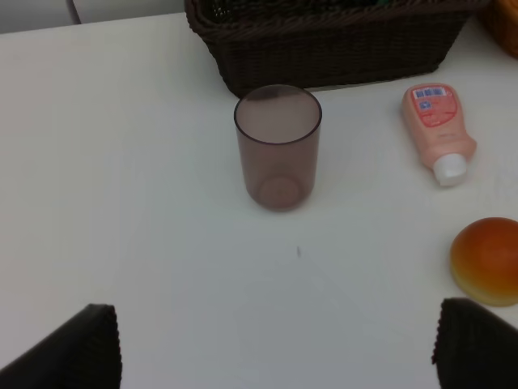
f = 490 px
**Tell me the sideways distance I'd have to cover to line up with the cup.**
right 0.4 inches

**How far in front of the tool tip does the cup sit along the approach axis, ignoring sideways offset?**
approximately 9.5 inches

